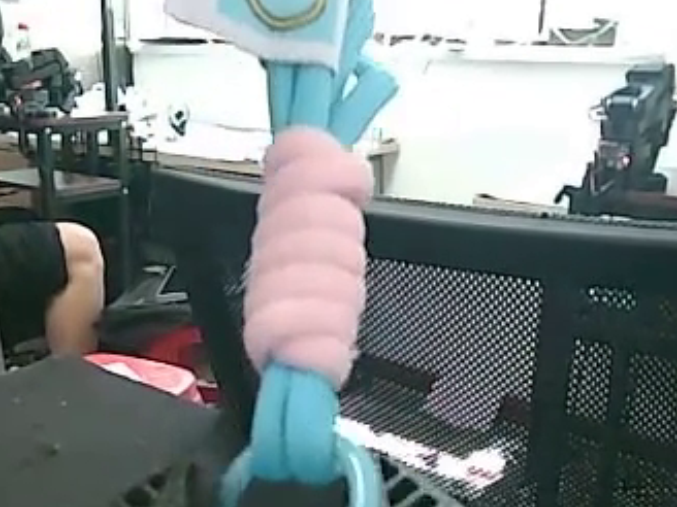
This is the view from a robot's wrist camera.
further back: the spot at pixel column 417, row 266 or the pink bead at column 306, row 254 ... the spot at pixel column 417, row 266
the spot at pixel column 219, row 106 depth from viewpoint ... 276.1 cm
Euclidean distance the pink bead at column 306, row 254 to the spot at pixel column 219, row 106 ... 267.2 cm
direct distance the spot at pixel column 417, row 266–the spot at pixel column 446, row 87 ... 202.6 cm
farthest of the spot at pixel column 560, row 110 and the spot at pixel column 376, row 238 ... the spot at pixel column 560, row 110
the spot at pixel column 560, row 110–the spot at pixel column 564, row 248 distance ... 190.3 cm
the spot at pixel column 446, row 87 z distance from camera ... 251.6 cm
3D distance between the spot at pixel column 376, row 238 and the spot at pixel column 659, row 209 ... 81.6 cm
